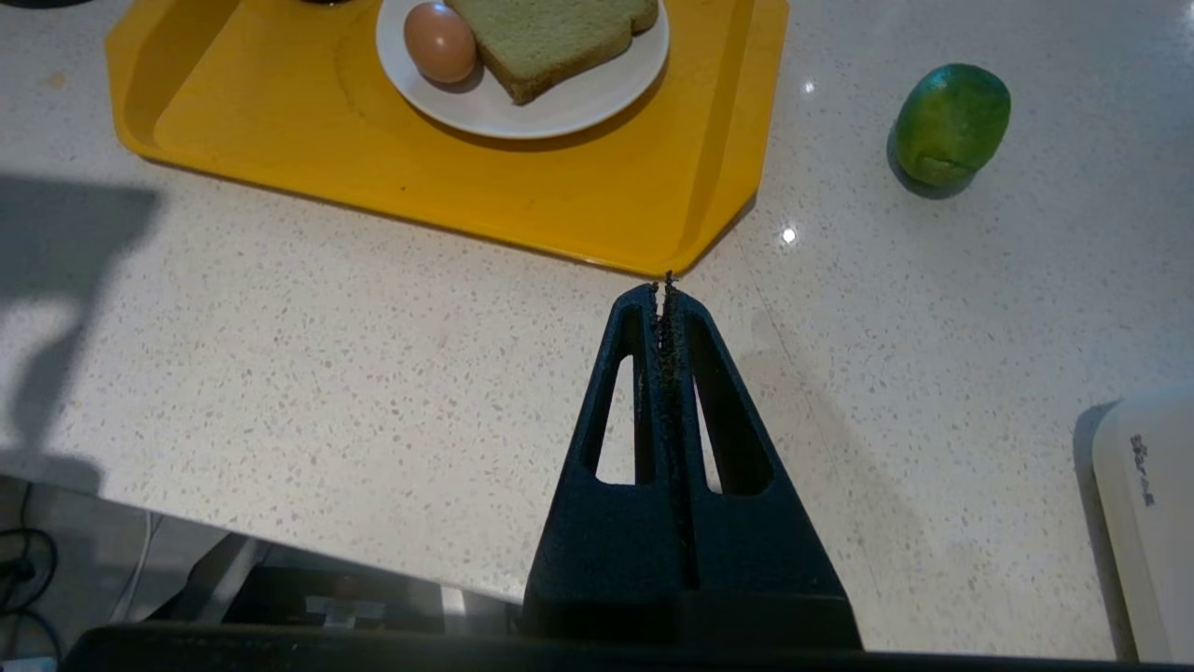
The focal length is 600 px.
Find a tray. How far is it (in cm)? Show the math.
Location: (448, 177)
Edge pixels: (118, 138), (769, 138)
Size in the image = 769 - 118 = 651 px
Real size ~ 40.7 cm
Depth = focal length * real size / size in the image = 600 * 40.7 / 651 = 37.5 cm
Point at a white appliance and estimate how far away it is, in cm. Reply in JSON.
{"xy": [1147, 523], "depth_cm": 27.7}
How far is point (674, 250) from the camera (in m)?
0.37
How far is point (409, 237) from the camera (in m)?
0.37
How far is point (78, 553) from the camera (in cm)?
104.2
